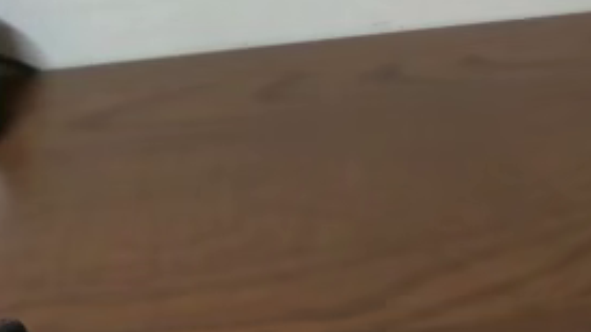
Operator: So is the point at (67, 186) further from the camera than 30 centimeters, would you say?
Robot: Yes
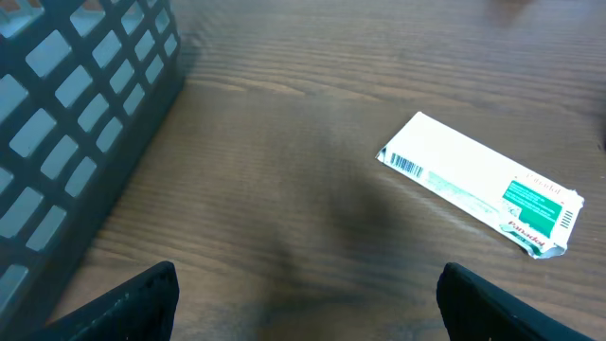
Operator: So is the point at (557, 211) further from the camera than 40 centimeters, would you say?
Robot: No
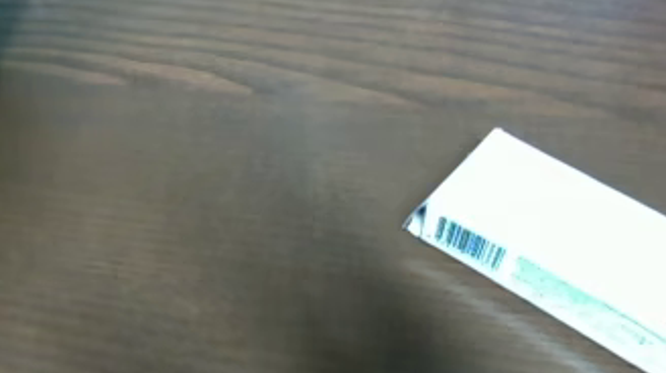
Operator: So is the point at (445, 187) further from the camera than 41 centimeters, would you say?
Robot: No
